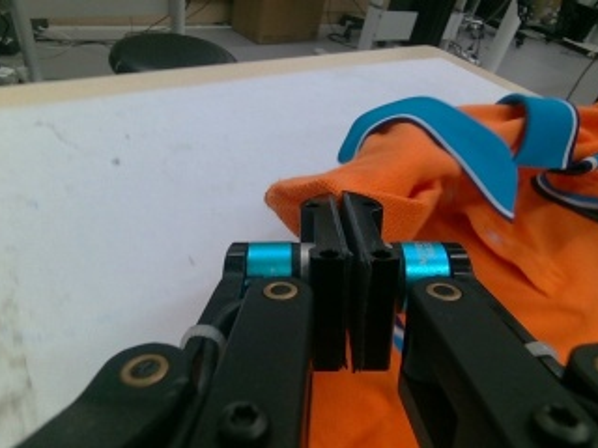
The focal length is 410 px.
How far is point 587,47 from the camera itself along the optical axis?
3003 millimetres

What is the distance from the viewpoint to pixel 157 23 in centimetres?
192.8

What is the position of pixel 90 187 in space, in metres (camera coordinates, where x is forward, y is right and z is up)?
(0.242, -0.125, 0.022)

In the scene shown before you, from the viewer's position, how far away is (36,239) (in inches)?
8.09

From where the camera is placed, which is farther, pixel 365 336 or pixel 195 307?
pixel 195 307

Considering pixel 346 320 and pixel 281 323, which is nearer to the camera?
pixel 281 323

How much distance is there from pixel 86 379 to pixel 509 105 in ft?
0.971

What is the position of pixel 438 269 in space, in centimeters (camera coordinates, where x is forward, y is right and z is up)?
(8.5, 2.9, -1.0)

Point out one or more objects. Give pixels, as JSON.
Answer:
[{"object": "collar", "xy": [466, 140]}]

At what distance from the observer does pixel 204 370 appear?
0.062m

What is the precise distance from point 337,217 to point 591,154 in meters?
0.284

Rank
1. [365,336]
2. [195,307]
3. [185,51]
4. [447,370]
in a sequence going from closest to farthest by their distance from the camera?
[447,370] → [365,336] → [195,307] → [185,51]

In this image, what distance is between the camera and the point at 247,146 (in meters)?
0.311

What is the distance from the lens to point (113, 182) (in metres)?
0.250

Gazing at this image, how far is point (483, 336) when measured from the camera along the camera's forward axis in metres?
0.062

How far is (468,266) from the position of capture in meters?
0.086

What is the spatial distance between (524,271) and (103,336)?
0.777 ft

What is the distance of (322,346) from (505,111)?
25.5 cm
